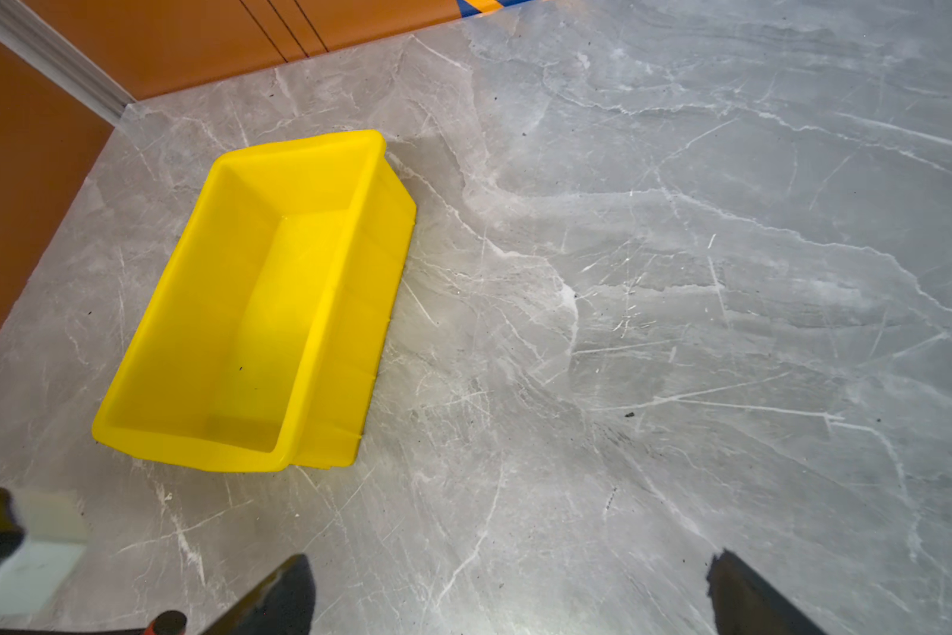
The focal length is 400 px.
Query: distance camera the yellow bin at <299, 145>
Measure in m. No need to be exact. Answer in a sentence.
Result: The yellow bin at <299, 145> lies at roughly 0.33 metres from the camera.
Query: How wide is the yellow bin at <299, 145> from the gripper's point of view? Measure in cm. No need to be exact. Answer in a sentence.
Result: Side to side, the width of the yellow bin at <299, 145> is about 18 centimetres.
